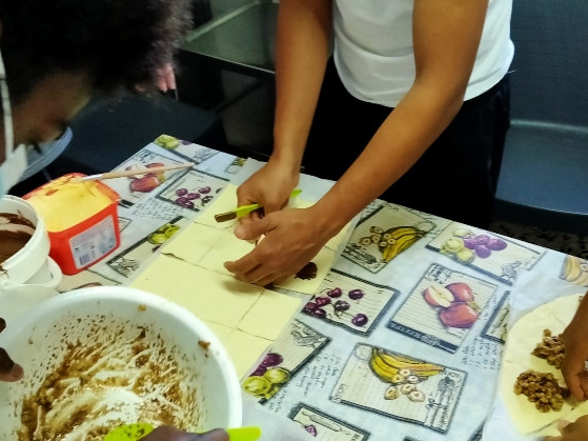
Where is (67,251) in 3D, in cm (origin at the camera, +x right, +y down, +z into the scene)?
(-32, 4, 95)

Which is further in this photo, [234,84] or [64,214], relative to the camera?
[234,84]

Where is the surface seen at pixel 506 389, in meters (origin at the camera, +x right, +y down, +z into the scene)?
(0.25, 0.20, 0.78)

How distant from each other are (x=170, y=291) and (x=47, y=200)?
24 centimetres

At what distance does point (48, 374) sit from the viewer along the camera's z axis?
31.2 inches

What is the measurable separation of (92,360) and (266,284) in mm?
257

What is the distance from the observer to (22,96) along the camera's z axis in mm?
475

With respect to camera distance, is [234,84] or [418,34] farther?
[234,84]

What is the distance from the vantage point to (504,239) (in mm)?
997

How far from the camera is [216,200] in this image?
3.62 ft

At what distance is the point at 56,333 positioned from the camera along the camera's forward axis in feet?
2.58

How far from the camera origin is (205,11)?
2.45 meters

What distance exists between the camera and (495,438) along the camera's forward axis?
0.73 metres

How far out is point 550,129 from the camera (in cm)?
173

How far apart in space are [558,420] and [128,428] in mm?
496

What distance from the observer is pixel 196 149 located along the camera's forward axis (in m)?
1.24

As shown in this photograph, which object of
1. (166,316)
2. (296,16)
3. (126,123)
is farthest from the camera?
(126,123)

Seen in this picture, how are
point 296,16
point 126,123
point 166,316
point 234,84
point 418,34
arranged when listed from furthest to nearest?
point 234,84, point 126,123, point 296,16, point 418,34, point 166,316

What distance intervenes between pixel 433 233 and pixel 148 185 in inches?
19.4

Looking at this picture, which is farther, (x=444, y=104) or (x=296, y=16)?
(x=296, y=16)

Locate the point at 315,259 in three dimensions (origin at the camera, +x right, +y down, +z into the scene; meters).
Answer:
(0.03, 0.06, 0.98)

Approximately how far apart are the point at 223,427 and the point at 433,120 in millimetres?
533

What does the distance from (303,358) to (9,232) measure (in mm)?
436
